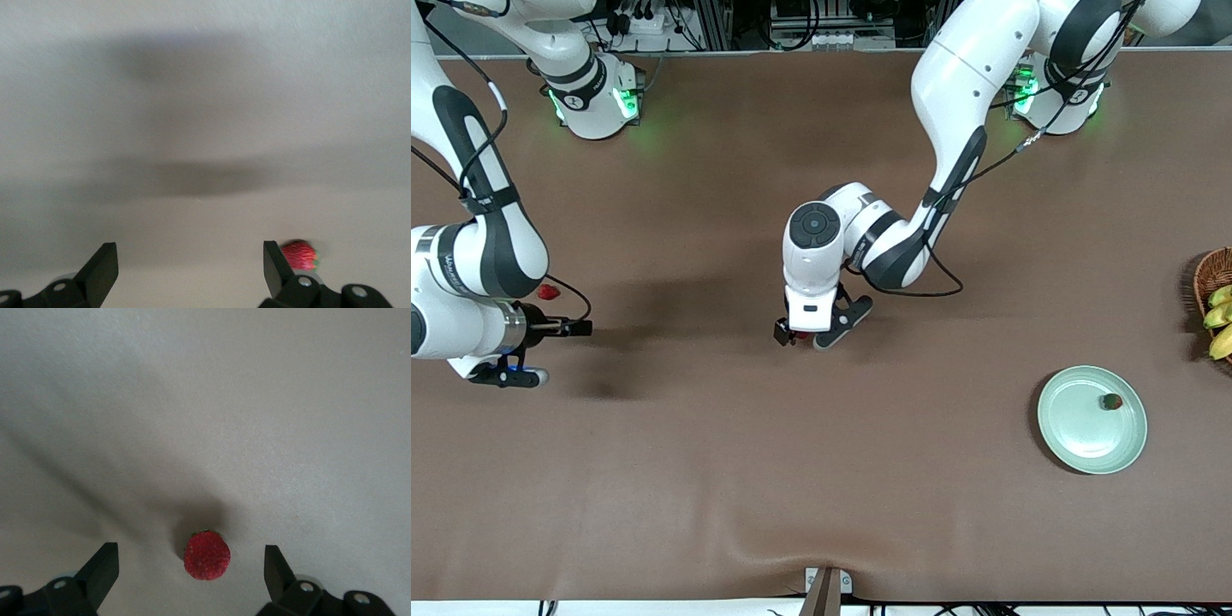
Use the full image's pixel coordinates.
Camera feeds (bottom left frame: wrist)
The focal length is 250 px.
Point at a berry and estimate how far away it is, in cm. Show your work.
Location: (206, 555)
Edge pixels: (204, 580), (211, 531)
Apparent size = √((211 - 204)² + (580 - 531)²) = 49 px
True size ≈ 3.0 cm
Distance = focal length · true size / apparent size = 250 · 3.0 / 49 = 15.3 cm
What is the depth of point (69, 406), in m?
0.15
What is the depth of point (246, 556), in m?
0.18
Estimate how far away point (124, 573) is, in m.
0.17
